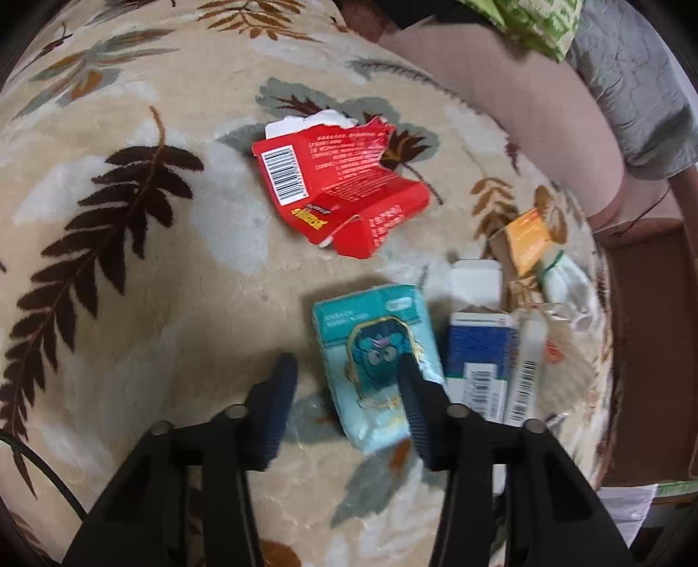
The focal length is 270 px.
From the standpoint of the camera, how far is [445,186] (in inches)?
7.70

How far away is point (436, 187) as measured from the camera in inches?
7.50

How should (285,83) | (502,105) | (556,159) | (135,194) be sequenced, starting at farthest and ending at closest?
(556,159), (502,105), (285,83), (135,194)

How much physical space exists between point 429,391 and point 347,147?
0.136 m

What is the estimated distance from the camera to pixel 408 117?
0.205 m

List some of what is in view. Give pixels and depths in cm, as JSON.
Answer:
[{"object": "orange box", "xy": [528, 240], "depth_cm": 21.1}, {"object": "teal tissue pack", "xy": [371, 322], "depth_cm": 12.4}, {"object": "leaf-patterned blanket", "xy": [131, 305], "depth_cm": 9.1}, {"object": "torn red carton", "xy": [335, 191], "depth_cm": 13.9}]

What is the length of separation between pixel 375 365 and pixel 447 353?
47 millimetres

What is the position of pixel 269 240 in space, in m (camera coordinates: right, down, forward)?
(-0.039, -0.025, 0.129)

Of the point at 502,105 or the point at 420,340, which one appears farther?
the point at 502,105

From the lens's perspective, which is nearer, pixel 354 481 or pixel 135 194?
pixel 135 194

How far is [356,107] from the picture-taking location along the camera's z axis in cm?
18.0

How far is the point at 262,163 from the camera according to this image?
11.9 cm

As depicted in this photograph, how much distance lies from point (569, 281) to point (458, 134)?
0.666ft

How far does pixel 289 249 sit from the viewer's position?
0.132m

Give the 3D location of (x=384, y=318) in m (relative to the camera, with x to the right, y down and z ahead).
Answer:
(0.018, 0.013, 0.126)

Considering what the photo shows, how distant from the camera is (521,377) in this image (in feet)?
0.416

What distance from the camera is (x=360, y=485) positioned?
12.1 cm

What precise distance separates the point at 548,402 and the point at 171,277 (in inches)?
8.43
